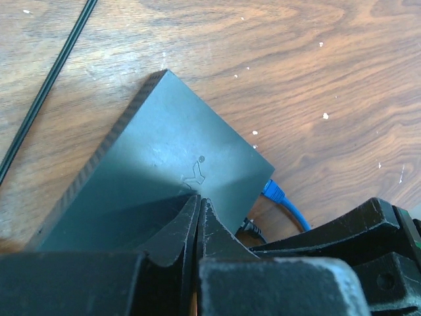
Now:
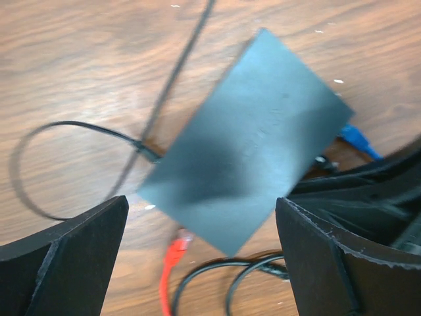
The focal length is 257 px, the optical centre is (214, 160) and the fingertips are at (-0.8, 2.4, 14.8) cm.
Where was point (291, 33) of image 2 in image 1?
[206, 75]
